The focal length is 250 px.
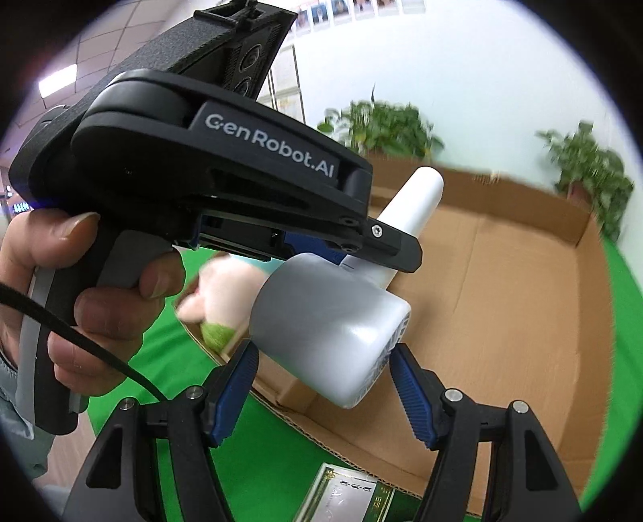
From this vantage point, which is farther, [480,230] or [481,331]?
[480,230]

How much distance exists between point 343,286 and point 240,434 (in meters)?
0.200

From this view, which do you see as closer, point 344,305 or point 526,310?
point 344,305

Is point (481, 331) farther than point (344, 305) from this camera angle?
Yes

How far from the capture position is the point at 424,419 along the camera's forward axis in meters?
0.069

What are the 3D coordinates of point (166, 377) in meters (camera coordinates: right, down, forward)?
(-0.209, 0.135, 0.262)

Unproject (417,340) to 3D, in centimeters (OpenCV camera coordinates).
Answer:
(9.6, 6.5, 23.2)

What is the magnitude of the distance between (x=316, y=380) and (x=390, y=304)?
4.7 cm

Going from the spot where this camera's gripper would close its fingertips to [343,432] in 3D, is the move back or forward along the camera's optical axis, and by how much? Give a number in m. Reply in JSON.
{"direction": "forward", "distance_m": 0.063}

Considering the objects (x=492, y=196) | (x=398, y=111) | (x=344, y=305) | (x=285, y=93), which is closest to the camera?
(x=344, y=305)

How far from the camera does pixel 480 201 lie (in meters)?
0.303

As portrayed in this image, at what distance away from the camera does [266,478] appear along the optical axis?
6.47 inches

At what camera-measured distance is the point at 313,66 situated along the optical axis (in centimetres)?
102.8

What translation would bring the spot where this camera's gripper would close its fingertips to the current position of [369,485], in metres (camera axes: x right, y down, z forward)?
(0.038, 0.140, 0.021)

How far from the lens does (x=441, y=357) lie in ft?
0.698

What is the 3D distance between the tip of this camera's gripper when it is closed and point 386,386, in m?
0.121

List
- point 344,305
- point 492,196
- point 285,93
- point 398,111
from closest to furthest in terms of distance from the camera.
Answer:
point 344,305 → point 492,196 → point 398,111 → point 285,93

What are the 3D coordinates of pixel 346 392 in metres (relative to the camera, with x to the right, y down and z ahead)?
(0.010, 0.050, 0.098)

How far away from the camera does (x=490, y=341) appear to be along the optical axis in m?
0.203

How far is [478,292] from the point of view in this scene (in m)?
0.241

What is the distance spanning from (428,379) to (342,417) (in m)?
0.151

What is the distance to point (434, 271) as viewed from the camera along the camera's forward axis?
10.97 inches

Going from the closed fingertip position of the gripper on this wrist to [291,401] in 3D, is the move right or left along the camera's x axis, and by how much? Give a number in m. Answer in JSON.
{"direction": "left", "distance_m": 0.028}

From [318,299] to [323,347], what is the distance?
0.071 feet

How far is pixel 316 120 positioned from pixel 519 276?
1.416 meters

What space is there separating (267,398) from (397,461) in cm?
12.9

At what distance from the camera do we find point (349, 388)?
0.097 m
